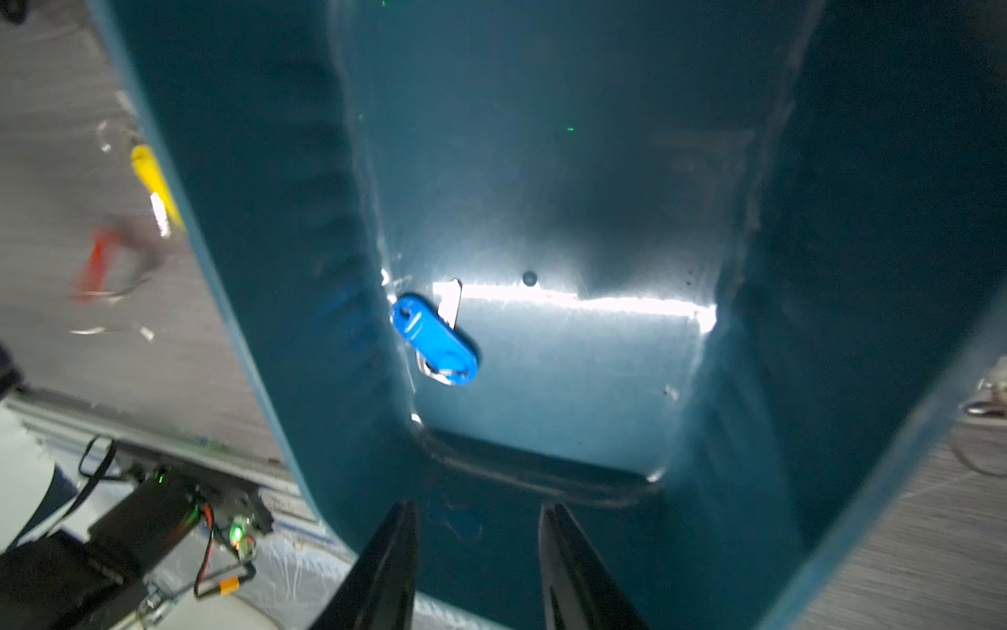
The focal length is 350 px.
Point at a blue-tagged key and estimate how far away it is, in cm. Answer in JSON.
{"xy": [449, 355], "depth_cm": 16.7}
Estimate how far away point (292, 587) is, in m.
0.418
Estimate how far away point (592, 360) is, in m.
0.149
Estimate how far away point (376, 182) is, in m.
0.139
